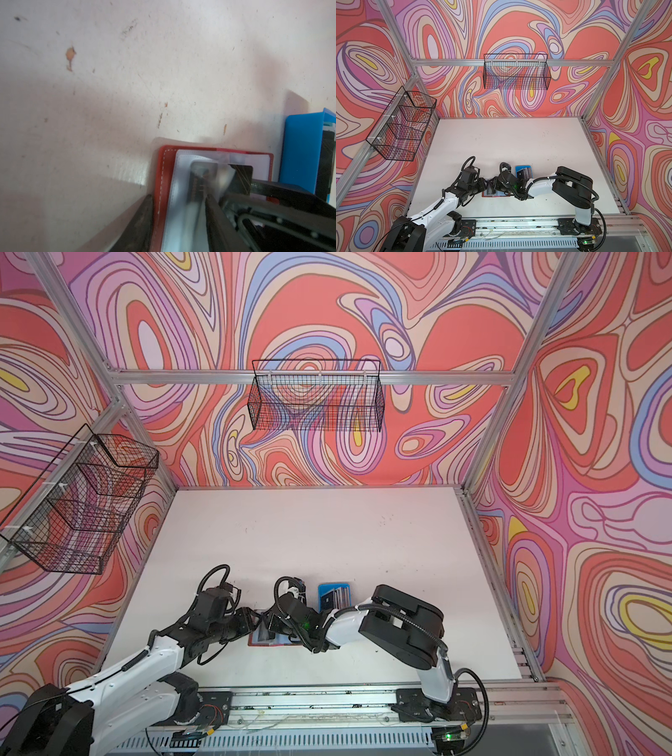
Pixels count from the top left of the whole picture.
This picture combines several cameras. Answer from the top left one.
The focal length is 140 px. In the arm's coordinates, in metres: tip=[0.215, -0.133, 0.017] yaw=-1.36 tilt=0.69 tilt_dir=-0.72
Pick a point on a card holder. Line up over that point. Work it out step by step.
Card holder: pixel (166, 174)
Going straight down, the gripper lands at: (175, 202)
Error right in the picture ≈ -0.004 m
Error up in the picture ≈ 0.018 m
Picture right, in the arm's axes = (cos(yaw), sin(yaw)) = (cos(-1.36), sin(-1.36)) = (0.209, -0.978)
Picture up, in the arm's axes = (-sin(yaw), cos(yaw)) = (0.978, 0.209)
Move = error right × picture right + error up × picture up = -0.004 × (0.209, -0.978) + 0.018 × (0.978, 0.209) = (0.017, 0.008) m
Target = tip + move = (0.215, -0.133) + (0.017, 0.008) = (0.232, -0.125) m
Distance to move = √(0.017² + 0.008²) = 0.019 m
Lined up before moving (within 0.02 m)? 0.019 < 0.02, so yes
